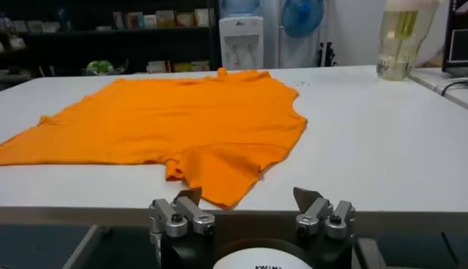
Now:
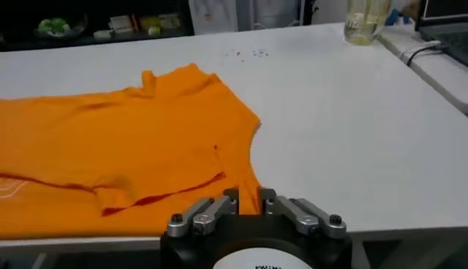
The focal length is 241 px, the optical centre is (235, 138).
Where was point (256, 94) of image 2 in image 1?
[304, 112]
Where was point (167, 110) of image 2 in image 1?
[225, 120]
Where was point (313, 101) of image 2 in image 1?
[359, 118]
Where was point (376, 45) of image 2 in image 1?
[407, 81]
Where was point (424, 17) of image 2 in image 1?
[450, 60]
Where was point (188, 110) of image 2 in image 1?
[244, 120]
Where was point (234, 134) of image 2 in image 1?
[291, 138]
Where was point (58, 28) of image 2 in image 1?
[103, 69]
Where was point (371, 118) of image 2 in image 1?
[417, 132]
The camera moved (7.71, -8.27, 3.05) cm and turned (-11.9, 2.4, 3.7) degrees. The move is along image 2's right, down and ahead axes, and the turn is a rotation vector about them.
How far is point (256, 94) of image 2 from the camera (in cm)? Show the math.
In image 1: (304, 112)
Lens distortion: small
Without the rotation = (304, 112) rotated by (11.9, -2.4, -3.7) degrees = (293, 56)
Shift in y = 56 - 94 = -38 px
Pixels from centre = 56 - 138 = -82 px
Depth = (focal length · move down - pixels from centre · move ahead) / shift = (241 · (-8.27) - (-82) · 3.05) / (-38) = (-1993.07 - (-250.1)) / (-38) = -1742.97 / (-38) = 45.9 cm
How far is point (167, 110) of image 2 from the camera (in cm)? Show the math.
In image 1: (225, 120)
Lens distortion: small
Without the rotation = (225, 120) rotated by (11.9, -2.4, -3.7) degrees = (211, 69)
Shift in x = 211 - 167 = 44 px
Pixels from centre = 211 - 235 = -24 px
Depth = (focal length · move right - pixels from centre · move ahead) / shift = (241 · 7.71 - (-24) · 3.05) / 44 = (1858.11 - (-73.2)) / 44 = 1931.31 / 44 = 43.9 cm
